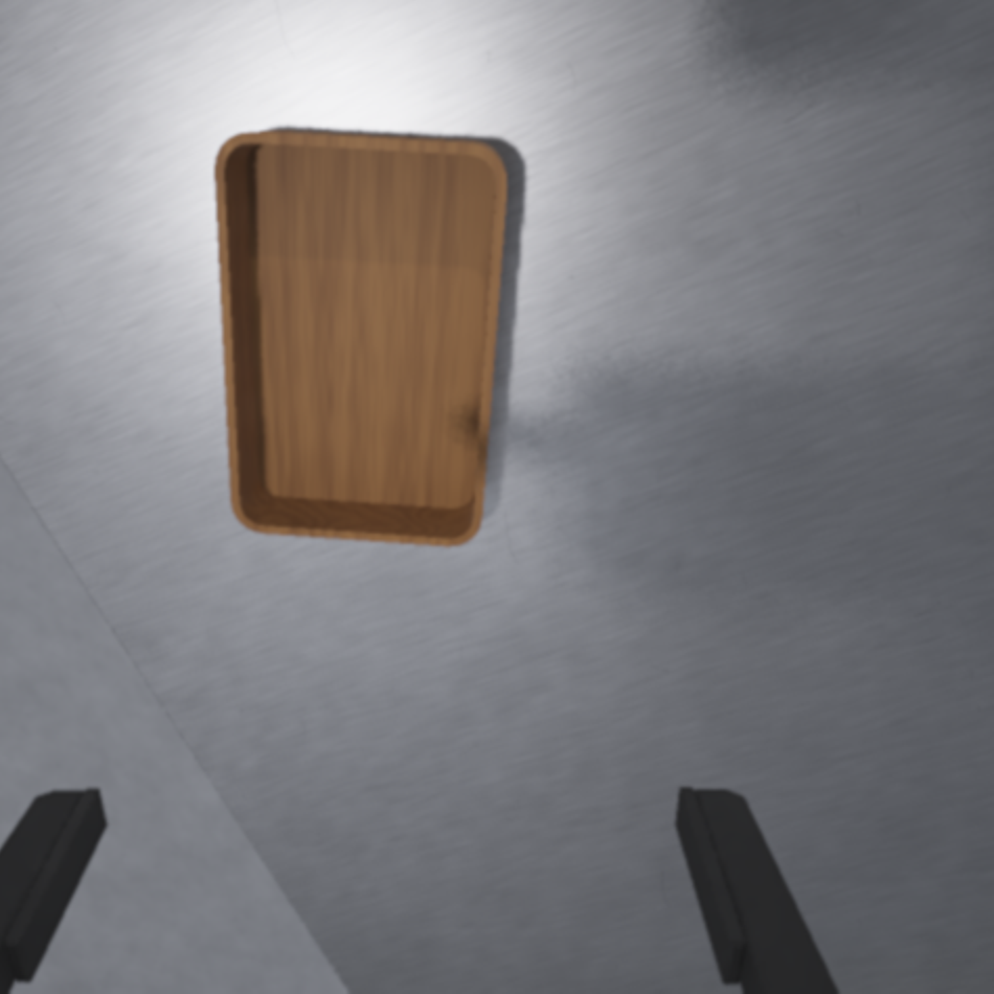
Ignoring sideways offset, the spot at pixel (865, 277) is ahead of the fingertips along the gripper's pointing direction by 216 mm.
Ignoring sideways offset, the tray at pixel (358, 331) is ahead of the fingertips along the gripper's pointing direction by 220 mm.
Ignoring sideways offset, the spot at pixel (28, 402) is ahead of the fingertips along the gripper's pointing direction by 228 mm.
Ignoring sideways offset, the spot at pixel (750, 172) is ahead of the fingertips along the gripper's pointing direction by 218 mm.
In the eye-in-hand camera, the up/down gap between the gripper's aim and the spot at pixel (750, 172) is 66 mm up.
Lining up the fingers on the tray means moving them 26 mm left and 12 mm up.
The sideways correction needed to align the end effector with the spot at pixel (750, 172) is 105 mm right.
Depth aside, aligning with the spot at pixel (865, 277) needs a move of 148 mm right and 32 mm up.
